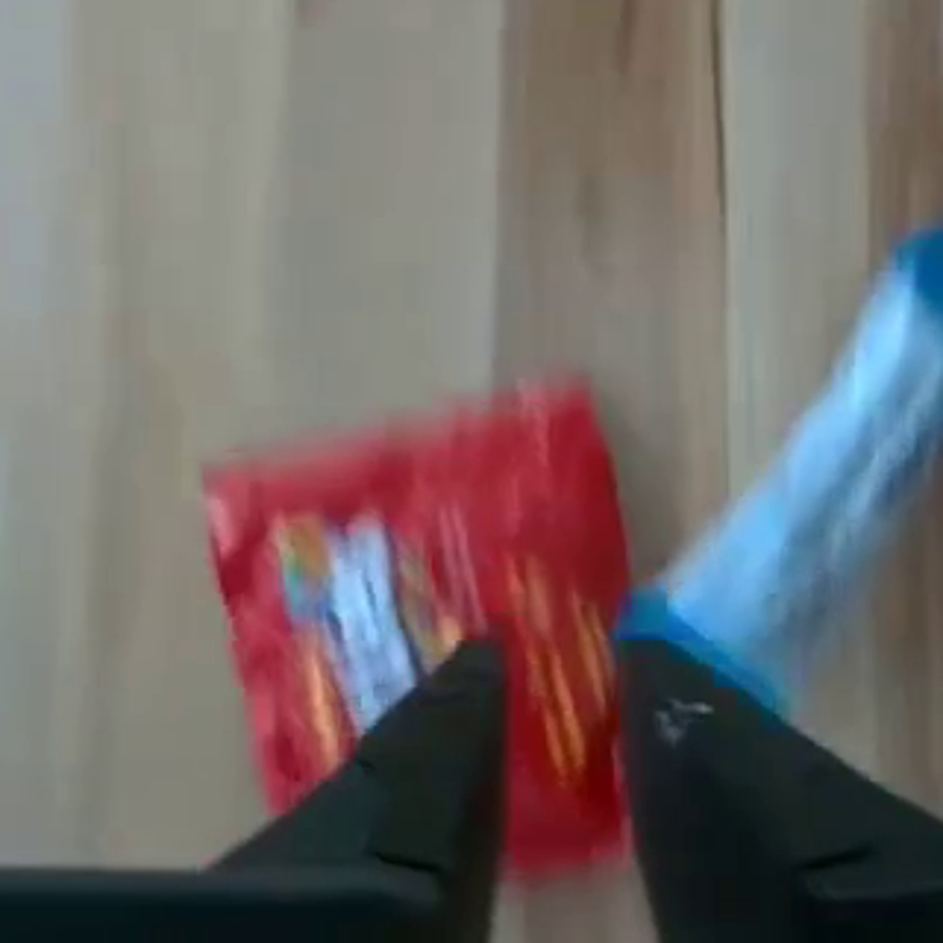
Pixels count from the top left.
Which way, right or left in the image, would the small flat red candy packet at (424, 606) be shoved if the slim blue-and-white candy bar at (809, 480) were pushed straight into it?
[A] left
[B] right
[A] left
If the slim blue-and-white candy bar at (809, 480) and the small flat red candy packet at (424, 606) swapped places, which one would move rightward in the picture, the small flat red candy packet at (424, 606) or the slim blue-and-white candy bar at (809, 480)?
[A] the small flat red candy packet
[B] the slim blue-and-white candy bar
[A] the small flat red candy packet
